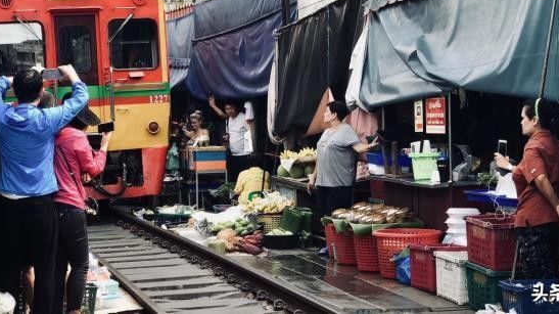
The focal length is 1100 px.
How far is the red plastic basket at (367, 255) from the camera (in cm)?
1173.4
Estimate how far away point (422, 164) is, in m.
11.359
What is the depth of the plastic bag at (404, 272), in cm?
1087.5
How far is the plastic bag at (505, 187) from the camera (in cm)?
982.8
